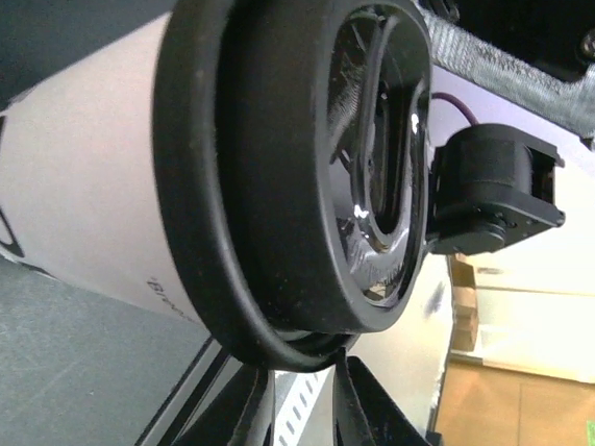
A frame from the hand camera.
The scene depth at the surface at (287,293) is 2.6 in.
Checking the surface at (398,24) against the surface at (77,352), the farther from the camera turns out to be the surface at (77,352).
The surface at (365,323) has a depth from the camera of 2.8 in.
The image puts the surface at (126,144) at a depth of 2.6 in.
Of the surface at (181,419) and the surface at (4,314), the one nearer the lens is the surface at (4,314).
